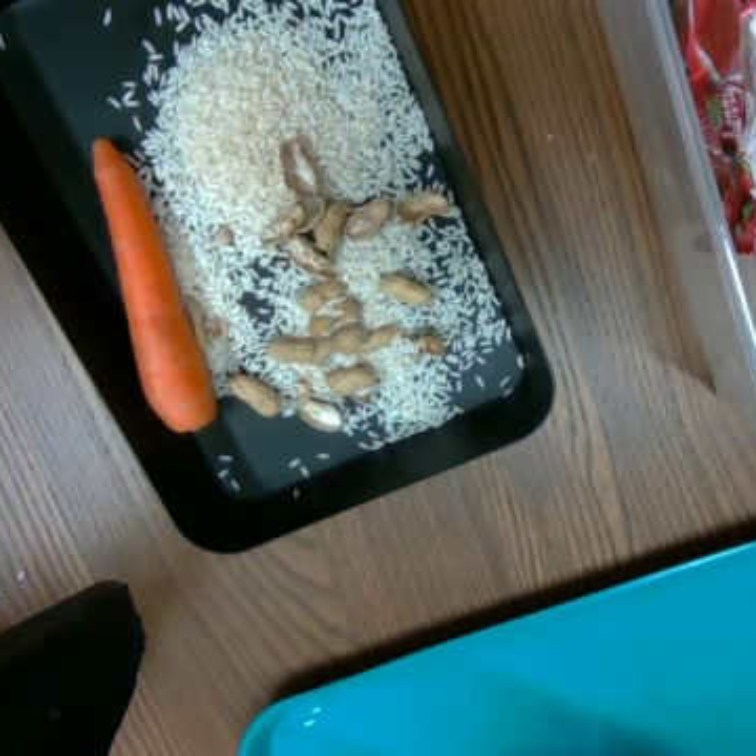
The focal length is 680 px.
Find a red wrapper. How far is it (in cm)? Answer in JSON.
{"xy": [719, 76], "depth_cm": 27.1}
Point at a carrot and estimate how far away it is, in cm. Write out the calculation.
Pixel: (173, 366)
Endpoints: (94, 142), (193, 428)
Size in pixels = √((193 - 94)² + (428 - 142)²) = 303 px
Actual size ≈ 13.4 cm
Distance from the camera = focal length × actual size / size in pixels = 680 × 13.4 / 303 = 30.1 cm
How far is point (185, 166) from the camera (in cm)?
30.4
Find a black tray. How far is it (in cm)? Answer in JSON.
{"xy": [28, 160], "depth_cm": 30.1}
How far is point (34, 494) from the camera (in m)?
0.35
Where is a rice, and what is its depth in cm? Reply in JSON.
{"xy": [284, 72], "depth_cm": 29.6}
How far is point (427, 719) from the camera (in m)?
0.39
